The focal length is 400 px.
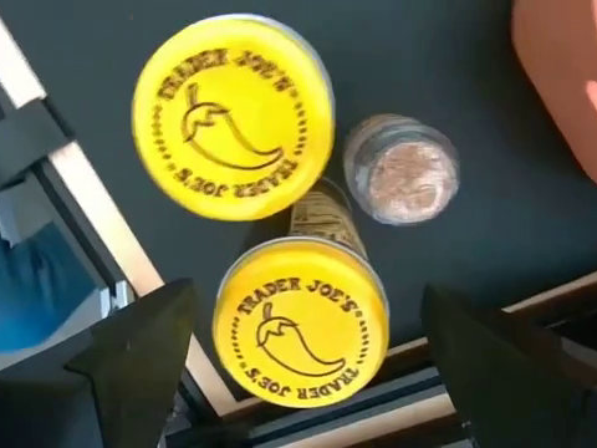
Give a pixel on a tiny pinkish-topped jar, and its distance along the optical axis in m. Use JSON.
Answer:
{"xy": [403, 168], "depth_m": 0.144}

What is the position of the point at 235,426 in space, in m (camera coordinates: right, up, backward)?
(-0.039, -0.124, -0.244)

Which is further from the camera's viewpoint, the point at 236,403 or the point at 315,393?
the point at 236,403

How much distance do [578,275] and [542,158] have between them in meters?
0.069

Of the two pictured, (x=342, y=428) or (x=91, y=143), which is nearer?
(x=91, y=143)

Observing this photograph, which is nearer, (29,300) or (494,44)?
(494,44)

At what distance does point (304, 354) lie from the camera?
10.9 cm

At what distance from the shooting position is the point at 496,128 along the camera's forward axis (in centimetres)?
19.6

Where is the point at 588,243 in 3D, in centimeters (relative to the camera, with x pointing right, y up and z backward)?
(14.8, -1.0, -21.3)

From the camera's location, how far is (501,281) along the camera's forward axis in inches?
8.71

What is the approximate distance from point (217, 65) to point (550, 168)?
0.587 feet

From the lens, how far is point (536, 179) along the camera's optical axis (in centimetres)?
20.3

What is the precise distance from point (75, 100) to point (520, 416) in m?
0.215

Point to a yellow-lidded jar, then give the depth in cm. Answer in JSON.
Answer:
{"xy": [301, 322], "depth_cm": 10.7}

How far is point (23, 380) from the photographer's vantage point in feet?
0.161

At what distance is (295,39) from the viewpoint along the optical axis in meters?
0.094

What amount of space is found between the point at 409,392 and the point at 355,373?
133 mm

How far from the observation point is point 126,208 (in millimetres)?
211

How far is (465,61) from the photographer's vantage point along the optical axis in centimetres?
18.6
